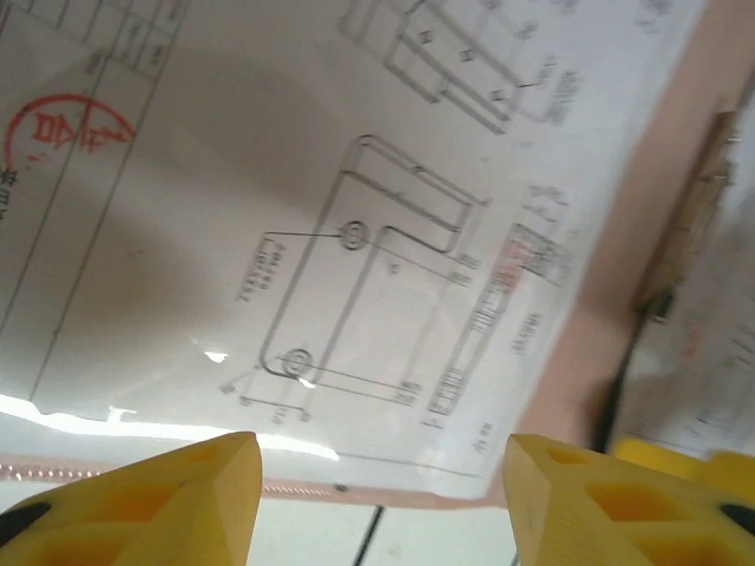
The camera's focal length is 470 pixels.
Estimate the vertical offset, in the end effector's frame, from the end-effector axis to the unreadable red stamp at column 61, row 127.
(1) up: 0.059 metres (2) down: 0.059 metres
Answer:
1
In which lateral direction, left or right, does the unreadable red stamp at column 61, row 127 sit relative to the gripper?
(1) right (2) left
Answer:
2
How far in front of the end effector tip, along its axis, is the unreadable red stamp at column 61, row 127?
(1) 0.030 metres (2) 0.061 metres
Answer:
1
